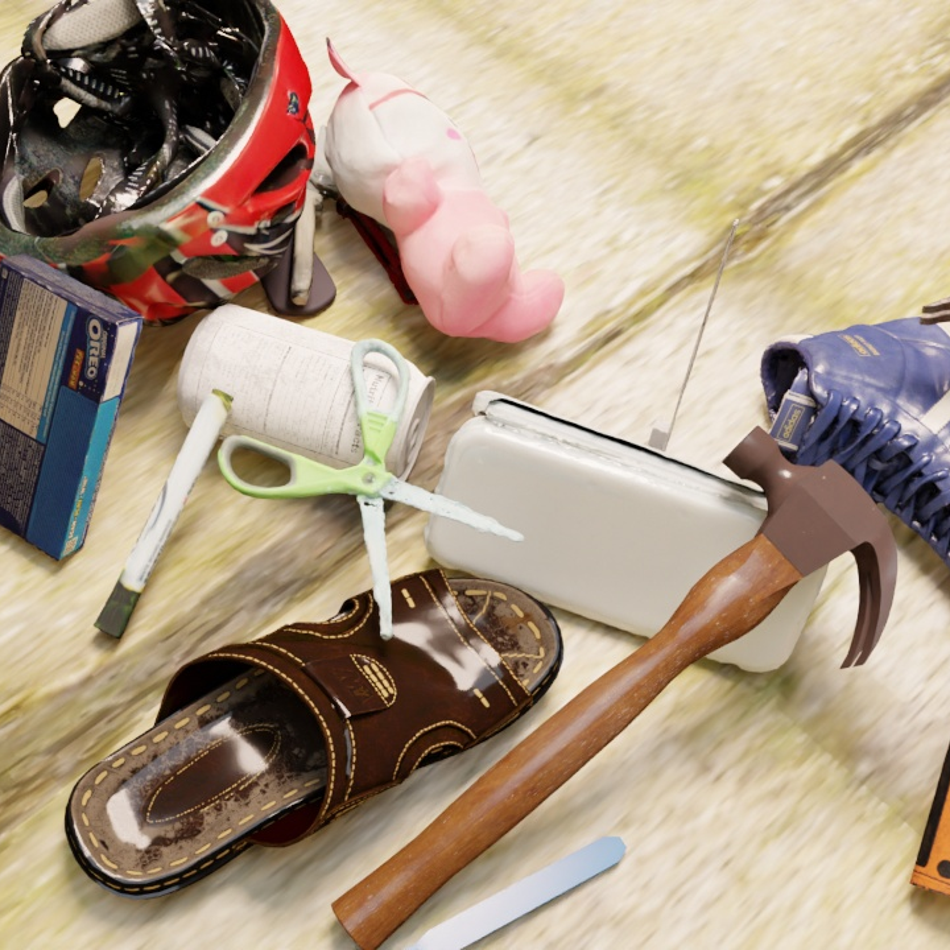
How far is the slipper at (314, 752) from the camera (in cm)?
59.7
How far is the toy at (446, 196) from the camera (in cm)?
77.9
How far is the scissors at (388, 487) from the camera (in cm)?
62.9
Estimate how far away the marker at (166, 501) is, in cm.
66.1
